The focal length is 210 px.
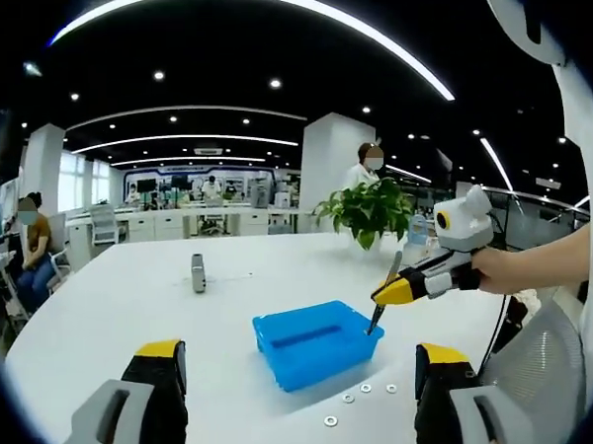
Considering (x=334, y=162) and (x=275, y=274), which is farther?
(x=334, y=162)

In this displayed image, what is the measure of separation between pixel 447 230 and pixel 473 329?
0.300 metres

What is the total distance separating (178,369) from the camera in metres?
0.065

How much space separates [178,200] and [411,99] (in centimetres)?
518.0

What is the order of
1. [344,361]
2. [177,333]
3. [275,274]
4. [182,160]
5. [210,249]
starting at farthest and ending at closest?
[182,160] → [210,249] → [275,274] → [177,333] → [344,361]

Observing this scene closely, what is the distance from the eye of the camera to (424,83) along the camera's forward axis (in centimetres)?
183.2

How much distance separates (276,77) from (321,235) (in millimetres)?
2399

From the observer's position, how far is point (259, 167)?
17.087 ft

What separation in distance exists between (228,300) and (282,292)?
5.25 inches

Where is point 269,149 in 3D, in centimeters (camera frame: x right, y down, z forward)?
(-68.4, -183.0, 499.7)

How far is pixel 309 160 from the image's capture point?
3530 millimetres

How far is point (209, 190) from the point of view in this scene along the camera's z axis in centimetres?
471.3

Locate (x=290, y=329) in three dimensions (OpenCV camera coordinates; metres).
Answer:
(-0.012, 0.174, 0.309)

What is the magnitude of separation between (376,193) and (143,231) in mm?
2487

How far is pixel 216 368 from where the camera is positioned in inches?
8.89

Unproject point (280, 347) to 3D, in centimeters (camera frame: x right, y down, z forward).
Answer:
(-2.7, 19.6, 28.4)

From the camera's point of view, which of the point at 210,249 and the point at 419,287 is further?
the point at 210,249

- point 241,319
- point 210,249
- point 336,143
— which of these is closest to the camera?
point 241,319

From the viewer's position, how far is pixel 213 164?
4.960m

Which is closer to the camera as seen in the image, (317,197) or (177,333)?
(177,333)

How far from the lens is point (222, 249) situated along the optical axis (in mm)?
853

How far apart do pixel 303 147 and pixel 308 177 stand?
654mm

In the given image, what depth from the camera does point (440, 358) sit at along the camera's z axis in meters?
0.065
